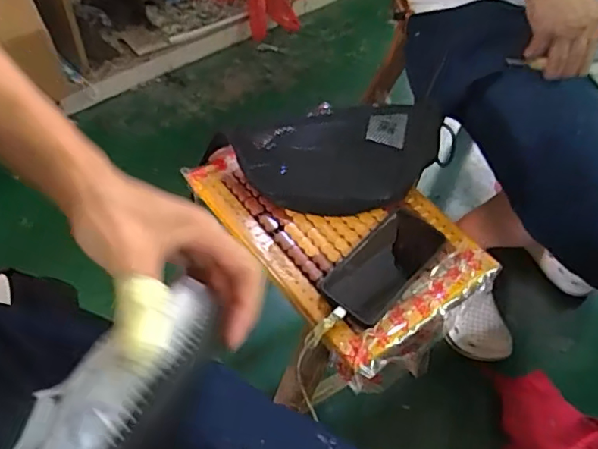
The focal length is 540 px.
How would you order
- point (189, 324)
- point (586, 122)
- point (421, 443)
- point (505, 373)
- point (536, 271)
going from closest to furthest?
point (189, 324) < point (586, 122) < point (421, 443) < point (505, 373) < point (536, 271)

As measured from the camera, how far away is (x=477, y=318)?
1.057m

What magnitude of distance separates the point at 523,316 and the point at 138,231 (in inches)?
41.10

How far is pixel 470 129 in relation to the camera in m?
0.870

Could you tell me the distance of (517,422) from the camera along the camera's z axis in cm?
101.1

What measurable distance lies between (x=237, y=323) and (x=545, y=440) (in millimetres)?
872

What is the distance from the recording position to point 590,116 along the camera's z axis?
76.0cm

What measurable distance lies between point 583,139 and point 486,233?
0.827 ft

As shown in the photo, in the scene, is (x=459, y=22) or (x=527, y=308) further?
(x=527, y=308)

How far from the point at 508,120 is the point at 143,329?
0.670m

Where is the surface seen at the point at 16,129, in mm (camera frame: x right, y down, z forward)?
(-183, -61, 346)

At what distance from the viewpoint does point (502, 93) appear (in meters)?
0.788

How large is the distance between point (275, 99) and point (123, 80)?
0.438m

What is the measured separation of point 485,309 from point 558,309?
0.775 ft

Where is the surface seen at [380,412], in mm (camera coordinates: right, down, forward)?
(155, 364, 1035)

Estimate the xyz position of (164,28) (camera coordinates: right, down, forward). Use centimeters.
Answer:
(-38.4, -55.2, 154.2)

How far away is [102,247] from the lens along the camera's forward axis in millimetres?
326

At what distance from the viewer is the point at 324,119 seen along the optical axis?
76.0 cm

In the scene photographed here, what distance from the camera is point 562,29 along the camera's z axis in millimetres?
699

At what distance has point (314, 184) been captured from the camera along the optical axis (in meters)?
0.712

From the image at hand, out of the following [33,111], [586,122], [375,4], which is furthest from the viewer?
[375,4]

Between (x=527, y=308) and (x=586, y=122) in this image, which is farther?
(x=527, y=308)
